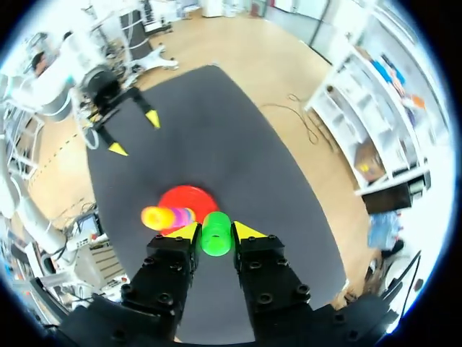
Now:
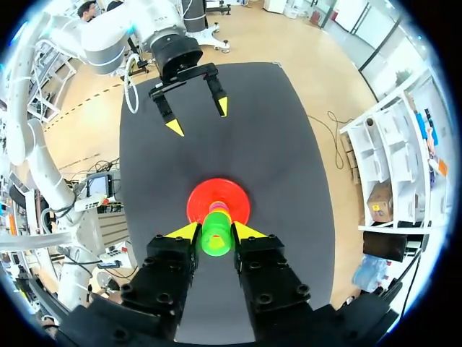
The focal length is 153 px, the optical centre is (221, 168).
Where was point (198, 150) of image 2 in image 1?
[155, 166]
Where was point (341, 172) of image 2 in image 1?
[318, 147]
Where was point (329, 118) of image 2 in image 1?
[291, 100]
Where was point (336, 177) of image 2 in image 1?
[313, 153]
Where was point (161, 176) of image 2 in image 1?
[130, 198]
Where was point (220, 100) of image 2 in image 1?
[147, 115]
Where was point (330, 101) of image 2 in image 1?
[287, 84]
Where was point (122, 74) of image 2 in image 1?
[85, 116]
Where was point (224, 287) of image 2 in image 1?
[220, 290]
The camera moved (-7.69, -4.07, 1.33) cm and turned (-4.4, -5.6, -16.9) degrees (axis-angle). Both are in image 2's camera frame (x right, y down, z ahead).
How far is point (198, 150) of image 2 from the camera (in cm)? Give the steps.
Match in image 1: (155, 166)
Lens distortion: too large to triangulate
Estimated depth ≈ 44.1 cm
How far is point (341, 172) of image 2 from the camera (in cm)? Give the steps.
Match in image 1: (318, 147)
Lens distortion: too large to triangulate
Estimated depth ≈ 120.5 cm
